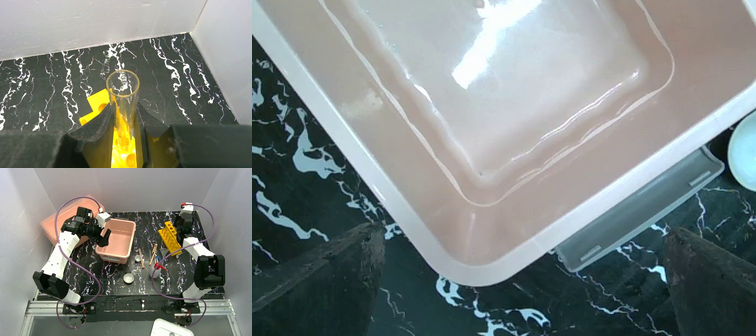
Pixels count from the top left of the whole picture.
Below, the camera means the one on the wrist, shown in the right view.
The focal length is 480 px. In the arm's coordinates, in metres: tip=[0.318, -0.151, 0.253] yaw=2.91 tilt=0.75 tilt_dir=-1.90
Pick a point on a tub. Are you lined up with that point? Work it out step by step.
Tub: at (490, 50)
Going straight down, the gripper lands at: (500, 160)
Gap right in the picture ≈ -0.007 m
Gap up in the picture ≈ 0.084 m
Picture right, in the arm's axes = (cos(yaw), sin(yaw)) = (cos(2.91), sin(2.91)) = (-0.973, 0.230)
Picture up, in the arm's axes = (-sin(yaw), cos(yaw)) = (-0.230, -0.973)
Move = gap right × picture right + gap up × picture up = -0.007 × (-0.973, 0.230) + 0.084 × (-0.230, -0.973) = (-0.013, -0.083) m
Target = tip + move = (0.318, -0.151) + (-0.013, -0.083) = (0.305, -0.234) m
Length of the move = √((-0.013)² + (-0.083)²) = 0.084 m
Lined up (within 0.02 m)? 0.084 ≥ 0.02, so no
